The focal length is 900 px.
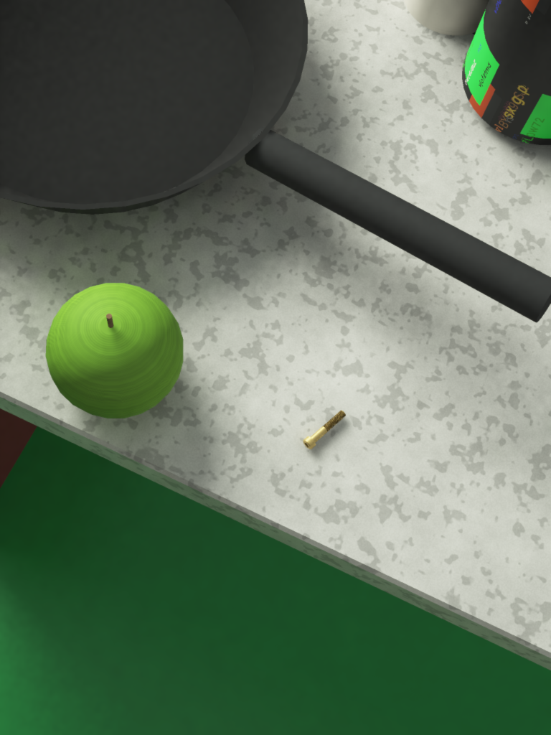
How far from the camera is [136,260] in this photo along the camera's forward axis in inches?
19.06

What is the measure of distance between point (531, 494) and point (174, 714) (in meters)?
0.885

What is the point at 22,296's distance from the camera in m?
0.471

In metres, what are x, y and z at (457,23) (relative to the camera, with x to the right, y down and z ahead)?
(0.111, -0.210, 0.550)

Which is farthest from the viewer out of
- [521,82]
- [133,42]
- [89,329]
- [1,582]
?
[1,582]

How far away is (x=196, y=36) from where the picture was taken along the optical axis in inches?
21.14

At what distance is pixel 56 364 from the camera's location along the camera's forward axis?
16.19 inches

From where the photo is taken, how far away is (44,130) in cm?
50.4

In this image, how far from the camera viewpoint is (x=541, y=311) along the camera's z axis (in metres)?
0.419

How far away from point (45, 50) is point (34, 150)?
0.225 ft

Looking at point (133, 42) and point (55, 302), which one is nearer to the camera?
point (55, 302)

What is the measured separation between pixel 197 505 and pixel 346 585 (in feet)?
0.791

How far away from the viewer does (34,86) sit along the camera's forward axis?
51.4cm

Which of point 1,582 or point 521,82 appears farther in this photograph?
point 1,582

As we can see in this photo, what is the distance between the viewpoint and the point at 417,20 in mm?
561

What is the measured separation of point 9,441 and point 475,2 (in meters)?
0.910

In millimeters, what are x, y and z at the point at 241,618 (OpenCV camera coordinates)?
(-47, 349, 1255)
